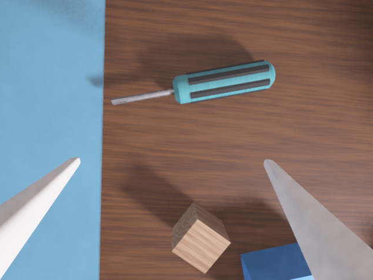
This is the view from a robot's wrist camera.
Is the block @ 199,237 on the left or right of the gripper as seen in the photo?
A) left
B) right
B) right
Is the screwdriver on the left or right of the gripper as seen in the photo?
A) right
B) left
A) right
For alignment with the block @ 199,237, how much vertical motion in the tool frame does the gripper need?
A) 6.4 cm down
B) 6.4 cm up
A) 6.4 cm down
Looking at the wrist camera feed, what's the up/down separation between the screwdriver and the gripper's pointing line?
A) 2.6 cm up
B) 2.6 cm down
A) 2.6 cm up
